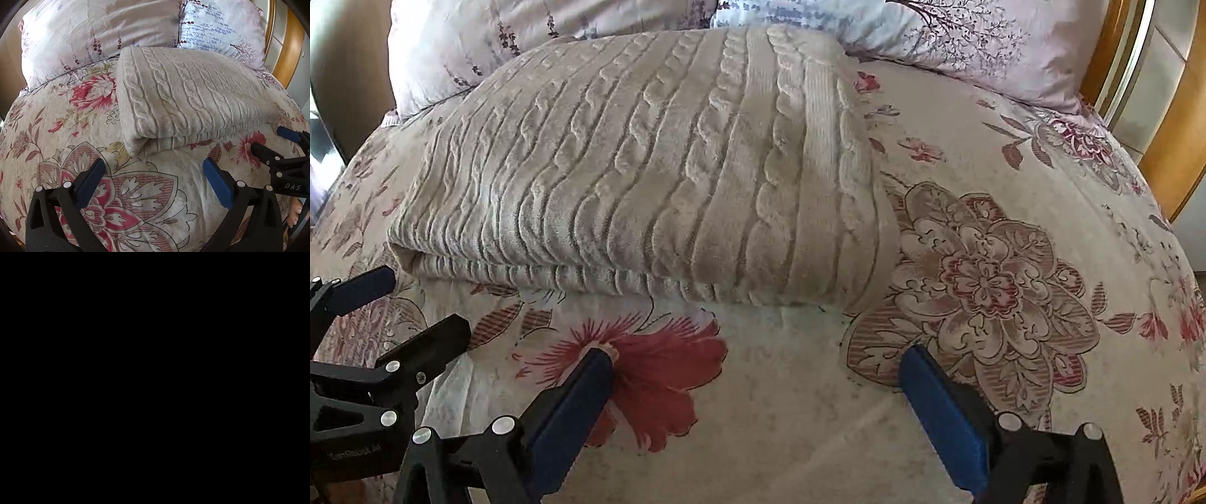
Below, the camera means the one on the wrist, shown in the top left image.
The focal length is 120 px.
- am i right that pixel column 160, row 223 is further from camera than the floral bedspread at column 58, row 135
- No
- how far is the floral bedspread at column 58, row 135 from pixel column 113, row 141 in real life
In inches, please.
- Approx. 3.7 inches
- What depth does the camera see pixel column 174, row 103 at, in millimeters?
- Approx. 110 millimeters
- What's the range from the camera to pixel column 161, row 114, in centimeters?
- Approx. 10.0 centimeters
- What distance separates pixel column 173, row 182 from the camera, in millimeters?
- Approx. 99 millimeters
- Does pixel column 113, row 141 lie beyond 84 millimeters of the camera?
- Yes
